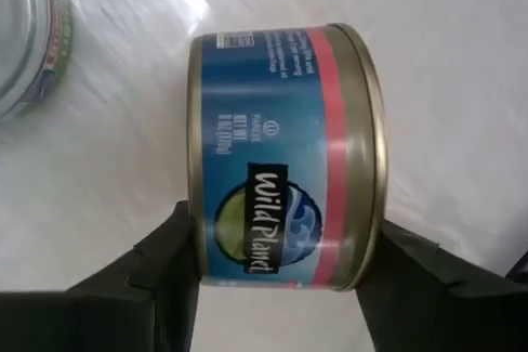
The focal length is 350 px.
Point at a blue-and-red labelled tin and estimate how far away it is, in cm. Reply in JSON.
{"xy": [286, 157], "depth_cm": 7.9}
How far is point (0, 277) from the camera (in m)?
0.152
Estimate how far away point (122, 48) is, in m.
0.146
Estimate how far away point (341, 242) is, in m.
0.083
